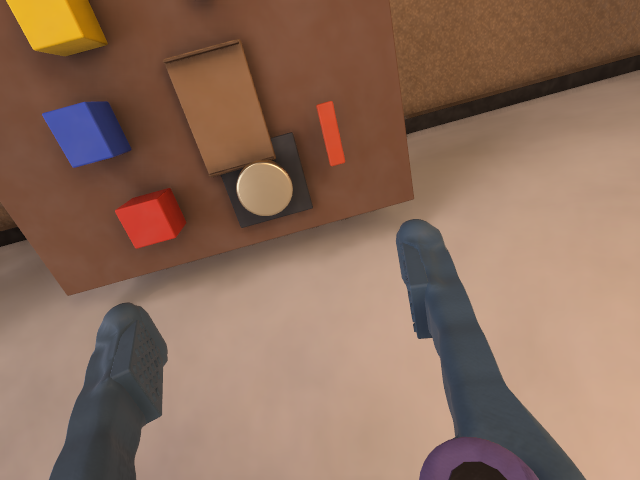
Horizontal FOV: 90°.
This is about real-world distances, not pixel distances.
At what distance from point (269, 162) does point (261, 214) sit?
0.205 ft

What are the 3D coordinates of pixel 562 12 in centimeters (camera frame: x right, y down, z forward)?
(83.4, -78.2, 110.3)

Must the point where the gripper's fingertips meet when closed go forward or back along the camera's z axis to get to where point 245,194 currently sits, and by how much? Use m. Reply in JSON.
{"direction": "forward", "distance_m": 0.239}

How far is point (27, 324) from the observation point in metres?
0.51

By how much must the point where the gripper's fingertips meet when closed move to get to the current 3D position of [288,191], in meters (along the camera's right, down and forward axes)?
(-0.020, -0.077, 0.244)

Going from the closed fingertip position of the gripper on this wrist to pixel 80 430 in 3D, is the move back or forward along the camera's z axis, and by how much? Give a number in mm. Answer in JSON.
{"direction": "back", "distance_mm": 53}

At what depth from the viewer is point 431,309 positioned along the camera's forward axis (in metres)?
0.09

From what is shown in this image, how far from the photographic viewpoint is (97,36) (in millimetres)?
315

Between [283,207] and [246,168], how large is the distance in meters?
0.06

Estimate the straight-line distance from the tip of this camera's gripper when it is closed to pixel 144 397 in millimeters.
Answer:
58

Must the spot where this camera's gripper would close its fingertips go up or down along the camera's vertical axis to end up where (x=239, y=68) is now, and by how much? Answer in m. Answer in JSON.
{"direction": "up", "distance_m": 0.206}

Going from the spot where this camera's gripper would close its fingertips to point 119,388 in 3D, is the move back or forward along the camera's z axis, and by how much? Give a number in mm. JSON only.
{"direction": "back", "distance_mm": 41}

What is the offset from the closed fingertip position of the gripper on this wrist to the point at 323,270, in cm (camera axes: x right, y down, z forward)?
(2.2, 2.1, 30.3)

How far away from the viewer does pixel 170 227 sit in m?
0.37

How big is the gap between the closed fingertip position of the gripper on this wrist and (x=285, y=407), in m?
0.17

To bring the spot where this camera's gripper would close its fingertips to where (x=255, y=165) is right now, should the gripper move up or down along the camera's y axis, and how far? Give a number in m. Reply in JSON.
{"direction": "up", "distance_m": 0.104}

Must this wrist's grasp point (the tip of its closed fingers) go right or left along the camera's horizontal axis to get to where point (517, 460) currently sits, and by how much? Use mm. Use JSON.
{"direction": "right", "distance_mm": 47}

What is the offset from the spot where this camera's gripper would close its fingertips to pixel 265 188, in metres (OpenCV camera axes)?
(-0.046, -0.080, 0.239)

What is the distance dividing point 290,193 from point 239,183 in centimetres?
5.9

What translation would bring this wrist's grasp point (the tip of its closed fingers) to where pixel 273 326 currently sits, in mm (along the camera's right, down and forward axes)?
(-34, 76, 222)
